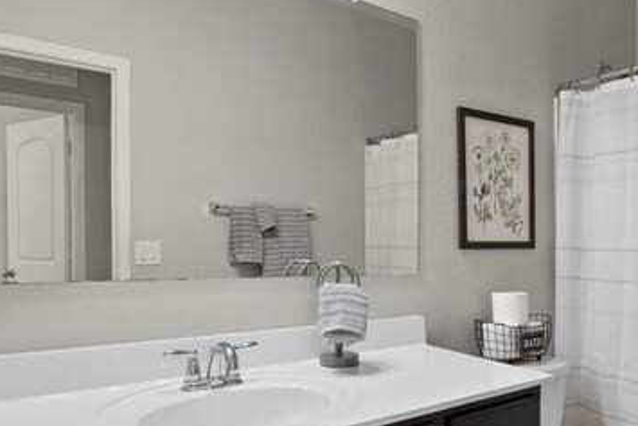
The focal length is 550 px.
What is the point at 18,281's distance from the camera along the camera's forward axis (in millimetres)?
1348

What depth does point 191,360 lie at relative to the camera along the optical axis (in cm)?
138

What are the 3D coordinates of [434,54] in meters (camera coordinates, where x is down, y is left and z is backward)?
(-0.56, -0.41, -1.96)

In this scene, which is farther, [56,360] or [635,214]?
[635,214]

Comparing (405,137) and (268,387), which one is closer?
(268,387)

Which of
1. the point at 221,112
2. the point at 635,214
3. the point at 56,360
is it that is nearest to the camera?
the point at 56,360

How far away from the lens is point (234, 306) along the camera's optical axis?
1.58 metres

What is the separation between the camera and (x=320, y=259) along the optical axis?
5.59 feet

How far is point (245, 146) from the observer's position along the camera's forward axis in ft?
5.29

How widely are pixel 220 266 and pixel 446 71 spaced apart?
1.07m

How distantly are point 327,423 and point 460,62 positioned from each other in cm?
146

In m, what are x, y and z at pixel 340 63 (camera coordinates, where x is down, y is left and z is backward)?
(-0.47, -0.08, -1.80)

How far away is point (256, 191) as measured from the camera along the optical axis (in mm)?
1618

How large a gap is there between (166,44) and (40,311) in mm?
728

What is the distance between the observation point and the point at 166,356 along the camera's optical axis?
1.44 meters

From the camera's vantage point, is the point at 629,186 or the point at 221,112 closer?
the point at 221,112

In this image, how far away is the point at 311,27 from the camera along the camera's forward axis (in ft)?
5.75

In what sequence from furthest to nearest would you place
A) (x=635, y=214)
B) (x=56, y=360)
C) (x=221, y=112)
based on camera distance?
1. (x=635, y=214)
2. (x=221, y=112)
3. (x=56, y=360)

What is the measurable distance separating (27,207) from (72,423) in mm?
524

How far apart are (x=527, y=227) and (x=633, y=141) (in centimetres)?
52

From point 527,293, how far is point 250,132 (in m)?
1.22

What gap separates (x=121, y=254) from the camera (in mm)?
1448

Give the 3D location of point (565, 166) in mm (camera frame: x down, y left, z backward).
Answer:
(-198, -1037, -2228)
